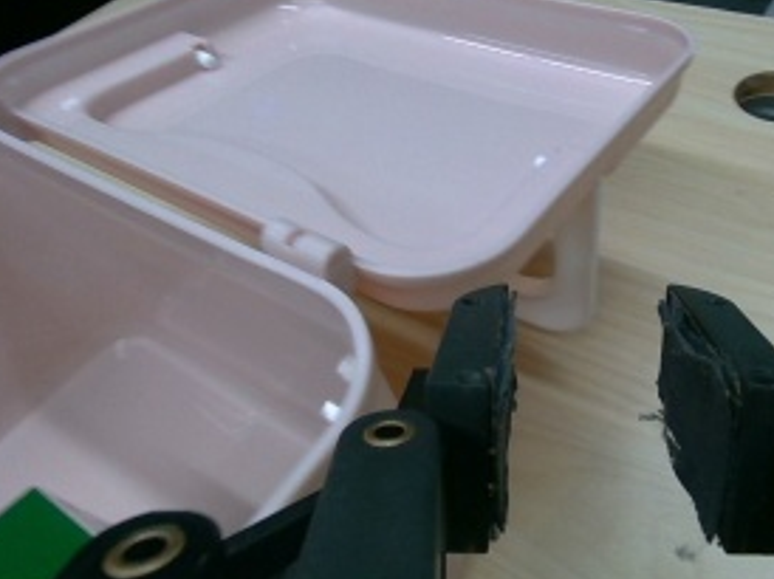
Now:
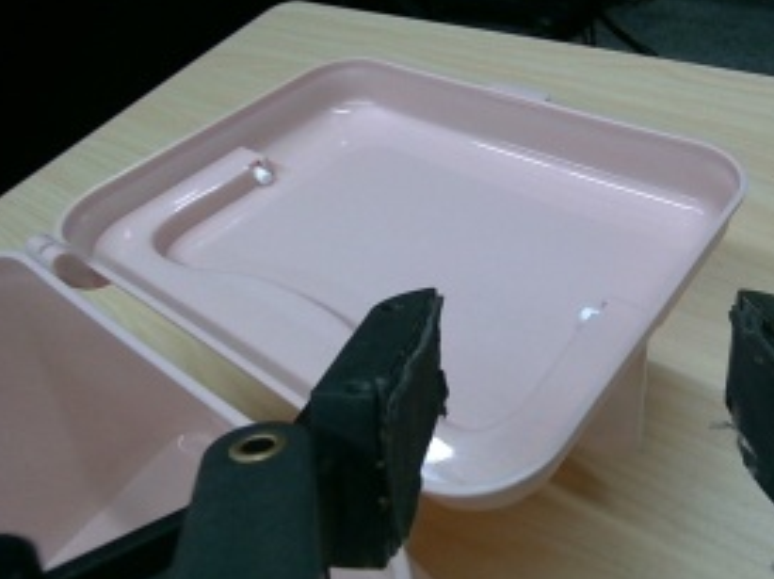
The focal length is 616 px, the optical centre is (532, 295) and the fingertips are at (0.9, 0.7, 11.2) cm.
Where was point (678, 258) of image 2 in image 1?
[627, 111]
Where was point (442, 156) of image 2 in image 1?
[395, 48]
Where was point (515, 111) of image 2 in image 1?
out of view
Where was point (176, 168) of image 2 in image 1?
[111, 44]
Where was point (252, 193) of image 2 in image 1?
[196, 76]
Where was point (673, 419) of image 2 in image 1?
[623, 306]
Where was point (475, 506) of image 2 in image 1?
[416, 301]
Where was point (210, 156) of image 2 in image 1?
[148, 37]
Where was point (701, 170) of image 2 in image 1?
[651, 44]
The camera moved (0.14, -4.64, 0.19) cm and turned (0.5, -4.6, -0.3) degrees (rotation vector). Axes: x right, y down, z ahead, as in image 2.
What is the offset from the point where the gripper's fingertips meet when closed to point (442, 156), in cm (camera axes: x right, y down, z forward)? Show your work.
Same point in image 1: (395, 48)
Lens distortion: small
Without the rotation = (395, 48) rotated by (-0.5, 4.6, 0.3) degrees = (448, 57)
Parallax in y = 57 - 156 = -99 px
Pixels from centre = 57 - 295 = -238 px
Depth = (focal length * move down - pixels from centre * move ahead) / parallax = (616 * (-4.64) - (-238) * 0.19) / (-99) = (-2858.24 - (-45.22)) / (-99) = -2813.02 / (-99) = 28.4 cm
Right of the camera = (x - centre x) * depth / focal length = (442 - 532) * 28.4 / 616 = -4.1 cm
Down from the camera = (y - centre y) * depth / focal length = (156 - 295) * 28.4 / 616 = -6.4 cm
From the fingertips = (right, down, depth) - fingertips = (-4.1, -6.4, 28.4) - (0.9, 0.7, 11.2) = (-5.0, -7.1, 17.2) cm
Between the fingers? no
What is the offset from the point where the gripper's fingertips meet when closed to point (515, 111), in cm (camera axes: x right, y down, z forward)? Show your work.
Same point in image 1: out of view, so can't triangulate
Depth by eye: about 26.1 cm
Right of the camera = (x - centre x) * depth / focal length = (515 - 532) * 26.1 / 616 = -0.7 cm
Down from the camera = (y - centre y) * depth / focal length = (111 - 295) * 26.1 / 616 = -7.8 cm
From the fingertips = (right, down, depth) - fingertips = (-0.7, -7.8, 26.1) - (0.9, 0.7, 11.2) = (-1.6, -8.5, 14.9) cm
Between the fingers? no
